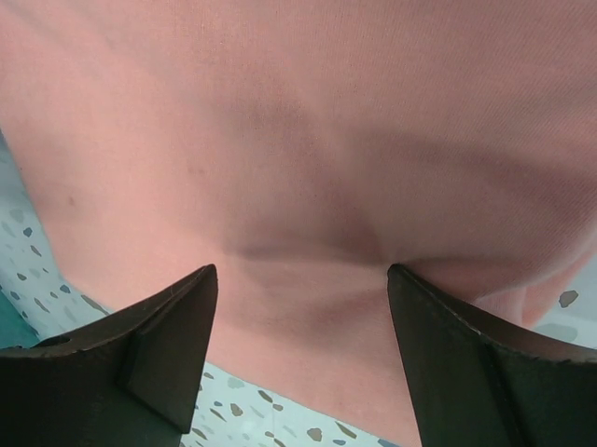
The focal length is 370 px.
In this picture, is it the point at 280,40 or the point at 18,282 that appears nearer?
the point at 280,40

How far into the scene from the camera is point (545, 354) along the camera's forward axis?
60 millimetres

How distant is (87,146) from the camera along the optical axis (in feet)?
0.494

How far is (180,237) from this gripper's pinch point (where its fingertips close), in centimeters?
5.8

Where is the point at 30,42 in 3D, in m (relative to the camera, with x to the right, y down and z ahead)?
(-0.100, -0.068, 0.132)

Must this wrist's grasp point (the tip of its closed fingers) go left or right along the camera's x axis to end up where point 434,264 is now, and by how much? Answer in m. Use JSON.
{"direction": "right", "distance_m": 0.046}

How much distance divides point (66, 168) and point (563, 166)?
0.185 m

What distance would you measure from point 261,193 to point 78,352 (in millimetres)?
84

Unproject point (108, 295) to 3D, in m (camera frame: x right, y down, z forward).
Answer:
(-0.113, 0.038, 0.209)

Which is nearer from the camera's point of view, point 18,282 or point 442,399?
point 442,399

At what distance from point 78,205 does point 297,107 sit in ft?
0.416

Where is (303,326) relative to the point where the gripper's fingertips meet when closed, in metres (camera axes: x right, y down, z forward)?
(0.000, 0.027, 0.020)

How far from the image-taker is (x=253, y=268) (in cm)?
16.0

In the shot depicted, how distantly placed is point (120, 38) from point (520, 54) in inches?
4.50

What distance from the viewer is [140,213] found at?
0.163 meters

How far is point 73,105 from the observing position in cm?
14.0

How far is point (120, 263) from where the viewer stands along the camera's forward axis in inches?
7.39

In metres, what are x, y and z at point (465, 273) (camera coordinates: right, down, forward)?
(0.052, 0.015, 0.120)

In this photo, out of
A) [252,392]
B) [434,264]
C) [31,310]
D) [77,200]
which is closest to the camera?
[434,264]

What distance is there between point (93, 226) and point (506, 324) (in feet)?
0.589

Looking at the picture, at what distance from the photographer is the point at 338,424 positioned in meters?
0.245

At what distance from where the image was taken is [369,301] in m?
0.151

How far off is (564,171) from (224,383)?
266 mm

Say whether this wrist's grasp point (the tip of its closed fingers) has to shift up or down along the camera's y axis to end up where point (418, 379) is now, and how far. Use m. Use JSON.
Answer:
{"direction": "down", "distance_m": 0.028}

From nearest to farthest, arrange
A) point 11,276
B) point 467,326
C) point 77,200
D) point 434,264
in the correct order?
point 467,326 < point 434,264 < point 77,200 < point 11,276

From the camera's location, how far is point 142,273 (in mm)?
187
